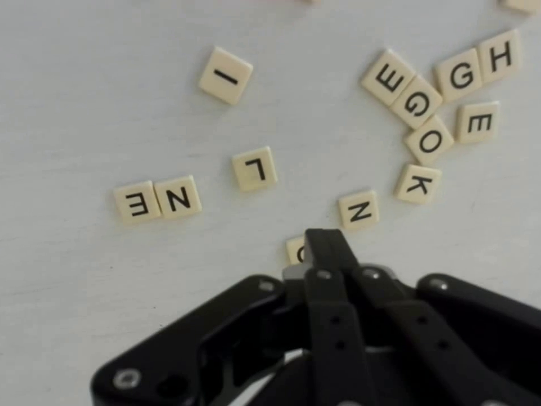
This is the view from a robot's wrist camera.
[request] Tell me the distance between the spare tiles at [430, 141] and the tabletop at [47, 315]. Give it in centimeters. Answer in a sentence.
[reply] The straight-line distance between the spare tiles at [430, 141] and the tabletop at [47, 315] is 21.6 cm.
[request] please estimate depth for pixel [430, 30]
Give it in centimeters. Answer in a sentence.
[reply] Measured from the camera, pixel [430, 30] is 18.5 cm away.
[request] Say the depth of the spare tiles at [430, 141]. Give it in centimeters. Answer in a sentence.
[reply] The camera sees the spare tiles at [430, 141] at a depth of 20.4 cm.
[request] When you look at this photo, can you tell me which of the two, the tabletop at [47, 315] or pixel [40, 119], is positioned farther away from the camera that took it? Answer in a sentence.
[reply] Of the pair the tabletop at [47, 315] and pixel [40, 119], the one farther out is the tabletop at [47, 315].
